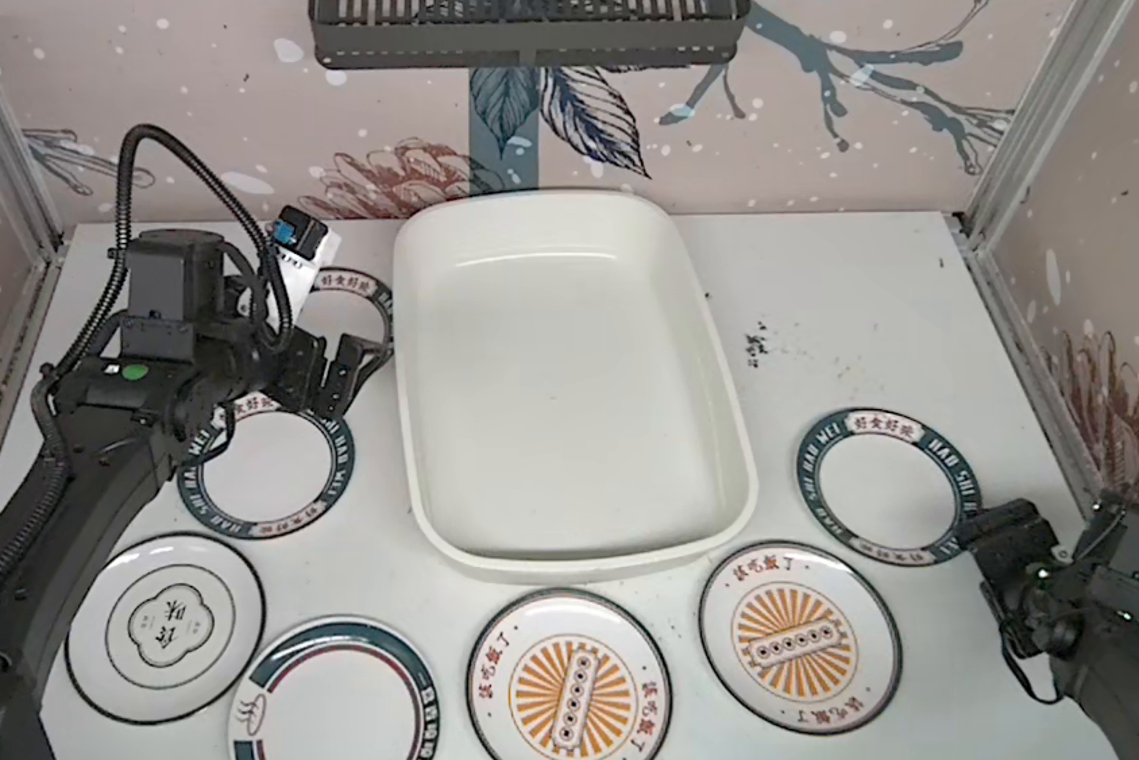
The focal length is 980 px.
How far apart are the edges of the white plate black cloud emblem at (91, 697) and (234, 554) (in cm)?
17.1
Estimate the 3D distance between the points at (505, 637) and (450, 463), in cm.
18.8
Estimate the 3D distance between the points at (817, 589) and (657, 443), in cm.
20.5
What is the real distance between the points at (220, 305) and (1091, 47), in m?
0.954
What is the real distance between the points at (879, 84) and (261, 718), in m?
0.941
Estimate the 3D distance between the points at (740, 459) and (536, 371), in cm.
24.5
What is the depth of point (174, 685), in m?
0.867
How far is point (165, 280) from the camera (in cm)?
64.0
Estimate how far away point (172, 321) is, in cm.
64.4
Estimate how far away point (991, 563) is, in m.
0.802
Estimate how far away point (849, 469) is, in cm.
100.9
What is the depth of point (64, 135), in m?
1.180
